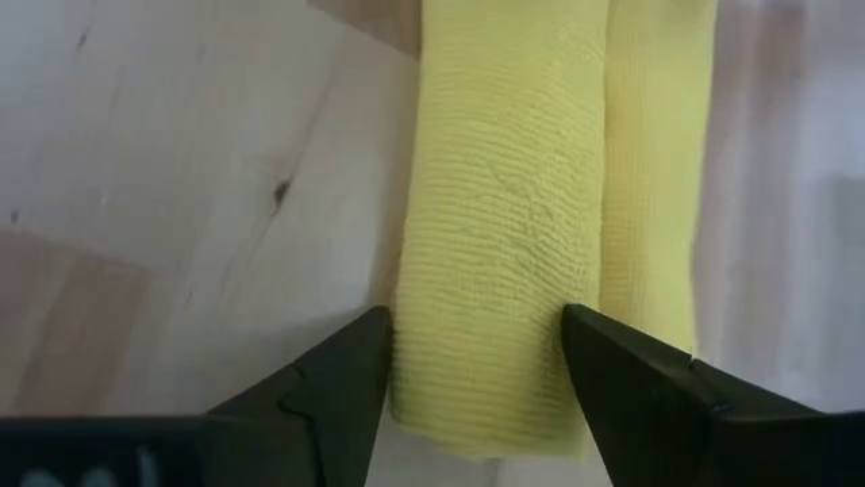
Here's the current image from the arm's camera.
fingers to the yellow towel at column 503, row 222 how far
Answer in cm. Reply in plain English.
Estimated at 2.6 cm.
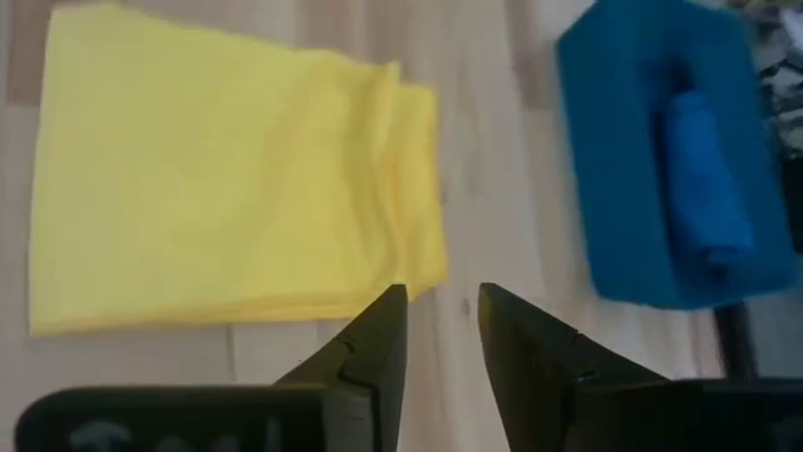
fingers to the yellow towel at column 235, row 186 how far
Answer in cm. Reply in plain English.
Estimated at 15.2 cm.
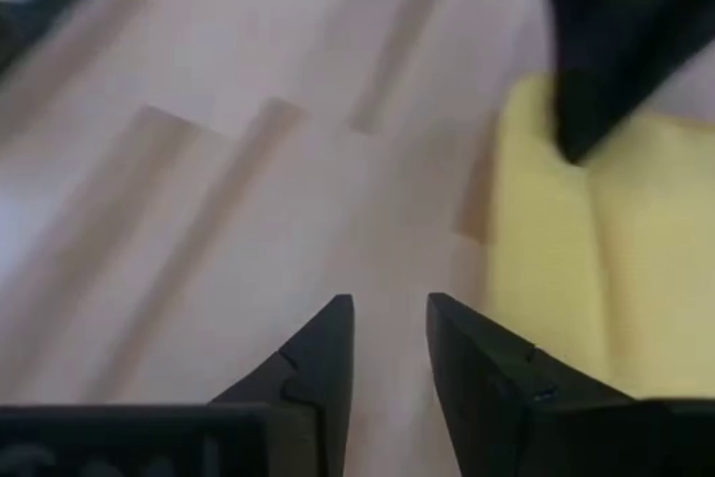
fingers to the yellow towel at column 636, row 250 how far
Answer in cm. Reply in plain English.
Estimated at 11.3 cm.
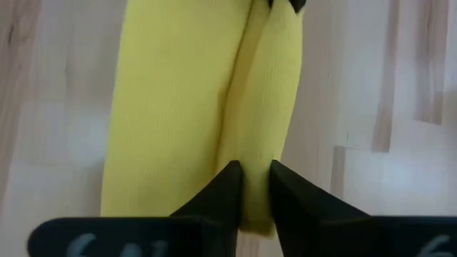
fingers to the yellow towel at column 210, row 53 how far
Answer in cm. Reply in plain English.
Estimated at 6.4 cm.
